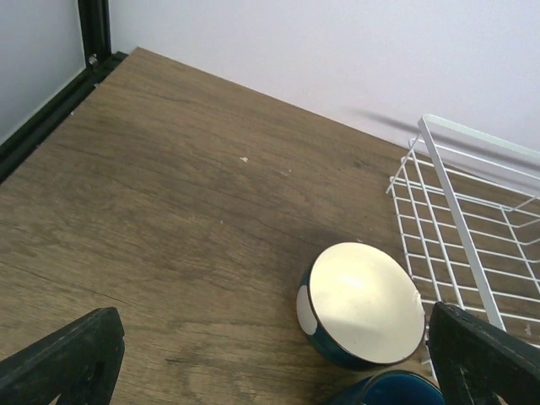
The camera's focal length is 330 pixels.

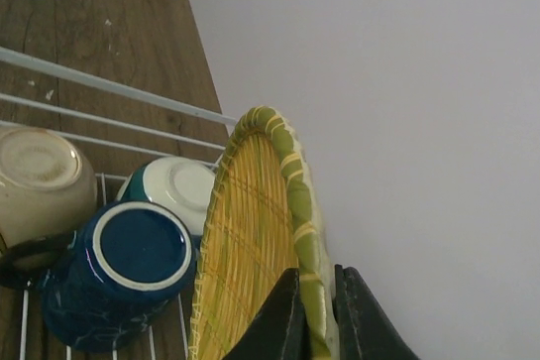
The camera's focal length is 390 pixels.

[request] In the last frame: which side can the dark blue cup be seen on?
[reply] left
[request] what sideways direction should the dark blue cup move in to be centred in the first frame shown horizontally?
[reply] left
